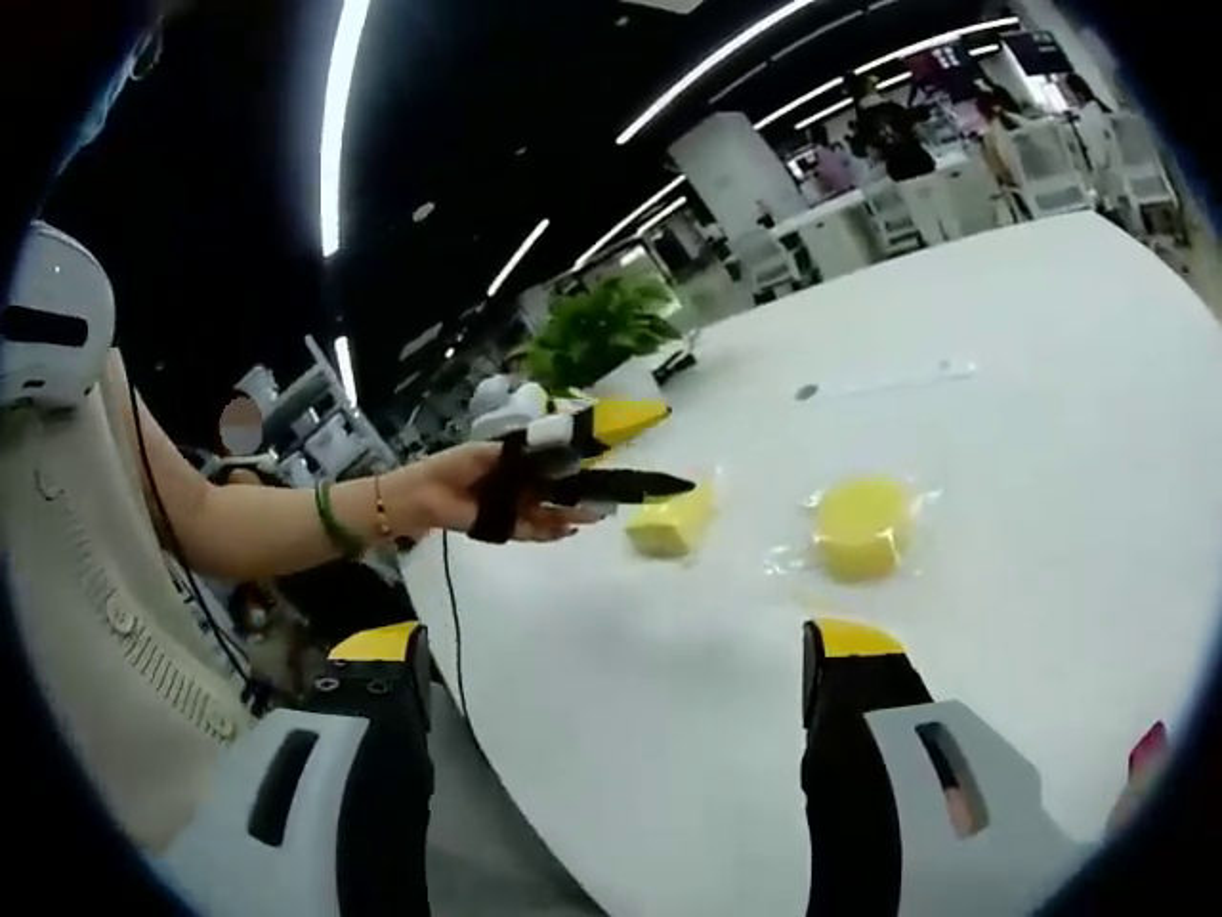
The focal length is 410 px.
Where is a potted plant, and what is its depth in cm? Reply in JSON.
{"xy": [592, 344], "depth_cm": 78.5}
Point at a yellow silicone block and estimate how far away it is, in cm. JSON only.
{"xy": [863, 516], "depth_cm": 25.2}
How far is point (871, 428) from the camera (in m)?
0.374
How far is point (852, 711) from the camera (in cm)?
5.7
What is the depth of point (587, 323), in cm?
80.0
